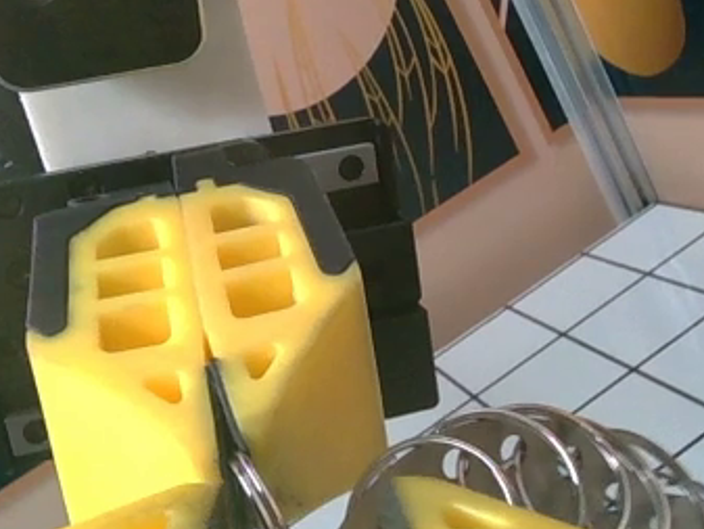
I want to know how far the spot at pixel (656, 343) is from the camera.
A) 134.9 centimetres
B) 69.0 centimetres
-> B
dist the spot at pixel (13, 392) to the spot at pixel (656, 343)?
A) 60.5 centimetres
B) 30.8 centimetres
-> A
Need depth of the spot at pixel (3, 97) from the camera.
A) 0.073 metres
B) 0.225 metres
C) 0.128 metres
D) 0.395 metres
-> B
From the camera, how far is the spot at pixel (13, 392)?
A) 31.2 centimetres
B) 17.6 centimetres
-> B
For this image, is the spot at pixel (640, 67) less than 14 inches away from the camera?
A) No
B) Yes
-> A
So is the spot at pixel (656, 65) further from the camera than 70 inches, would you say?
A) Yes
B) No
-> B
